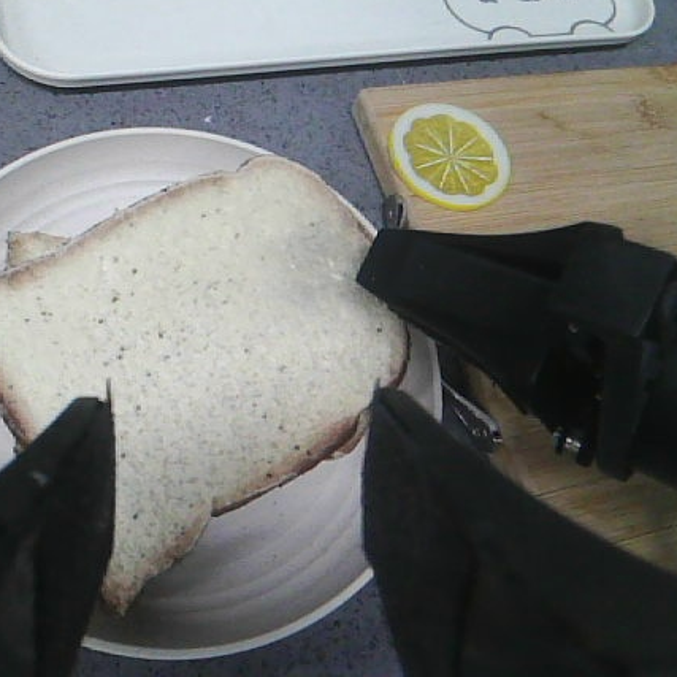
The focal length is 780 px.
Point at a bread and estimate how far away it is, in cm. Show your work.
Pixel: (213, 300)
Opposite edges: (121, 213), (278, 483)
Span in pixels = sqrt((278 - 121)**2 + (483 - 213)**2) = 312 px
Real span ~ 10.2 cm
Depth = focal length * real span / span in pixels = 780 * 10.2 / 312 = 25.5 cm
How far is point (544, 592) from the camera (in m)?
0.069
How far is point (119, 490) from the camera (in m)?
0.231
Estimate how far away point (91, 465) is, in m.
0.104
